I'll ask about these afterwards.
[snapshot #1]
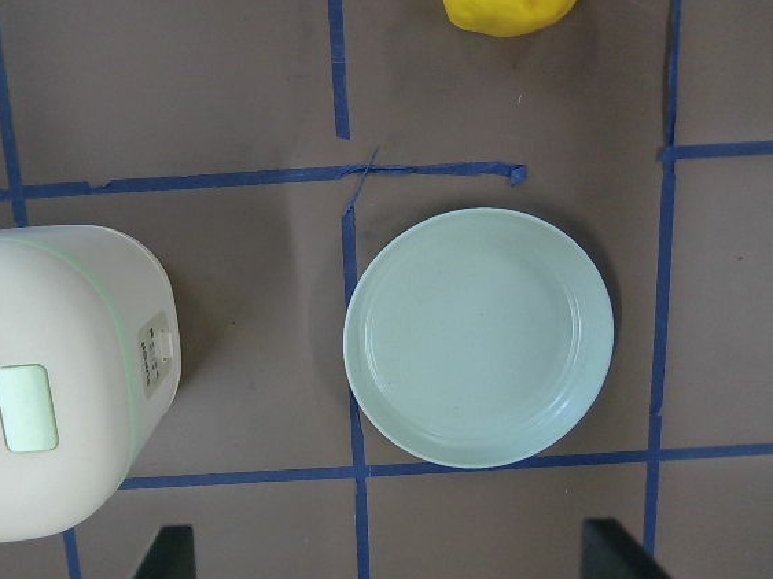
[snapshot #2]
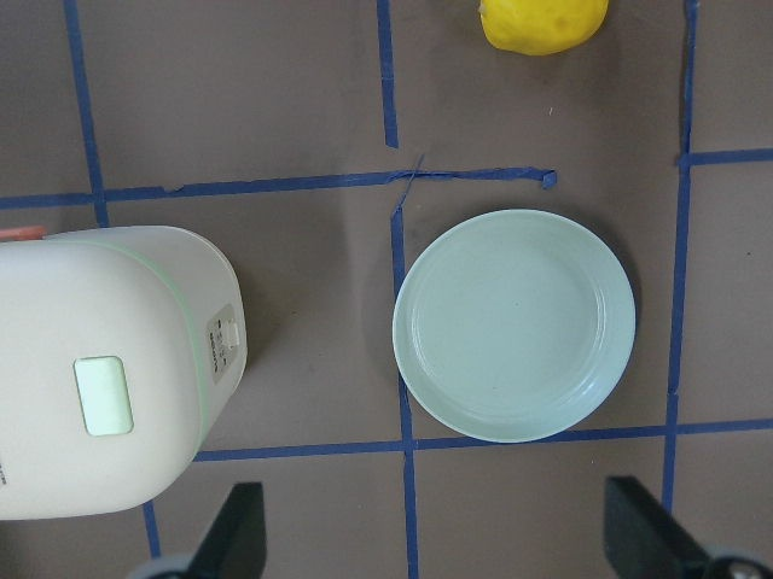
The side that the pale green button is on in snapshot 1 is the left.
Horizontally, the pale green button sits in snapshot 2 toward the left.
